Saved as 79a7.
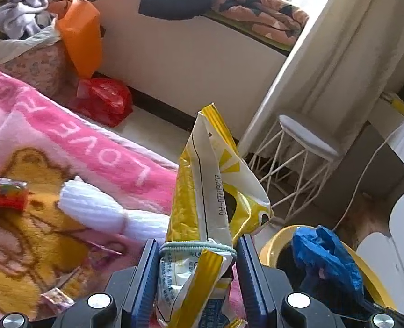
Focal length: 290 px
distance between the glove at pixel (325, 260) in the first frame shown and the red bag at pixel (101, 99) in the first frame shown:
1.41 m
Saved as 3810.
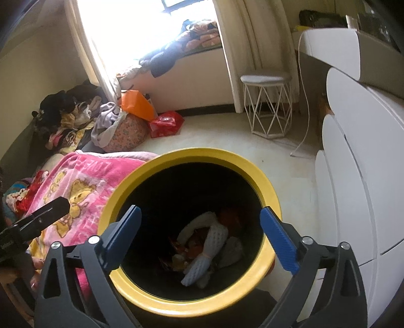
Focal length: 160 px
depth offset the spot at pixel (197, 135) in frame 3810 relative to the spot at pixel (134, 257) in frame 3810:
1.12 m
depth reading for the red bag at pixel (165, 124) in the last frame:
1.46 m
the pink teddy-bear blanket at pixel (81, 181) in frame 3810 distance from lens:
0.40 m
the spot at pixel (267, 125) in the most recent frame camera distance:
1.09 m
